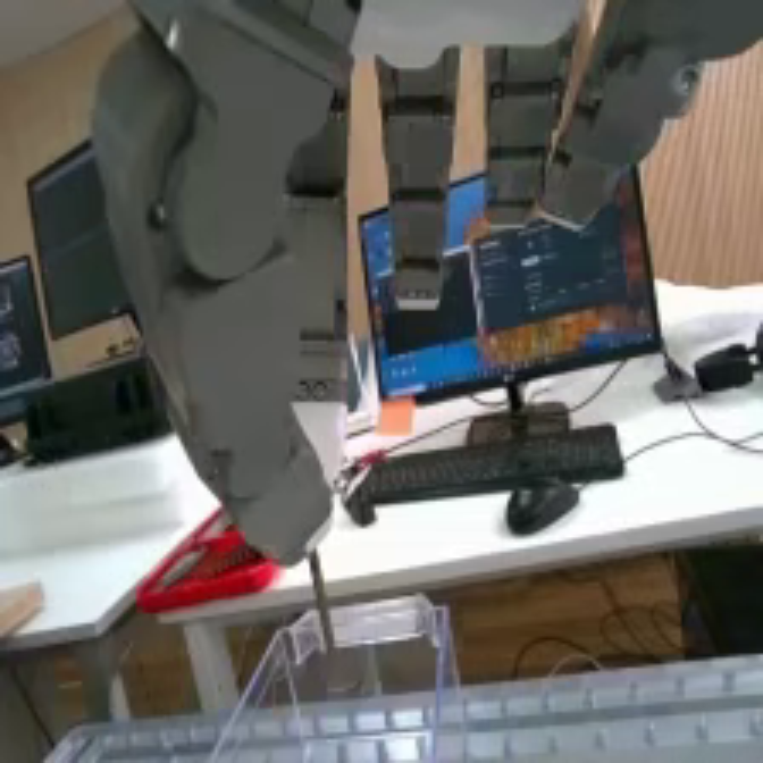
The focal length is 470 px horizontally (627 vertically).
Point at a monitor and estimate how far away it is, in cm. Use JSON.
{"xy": [543, 298], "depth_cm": 89.1}
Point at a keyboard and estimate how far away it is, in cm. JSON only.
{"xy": [590, 454], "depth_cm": 71.2}
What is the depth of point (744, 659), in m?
0.267
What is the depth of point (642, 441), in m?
0.746
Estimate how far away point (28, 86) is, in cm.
268.4
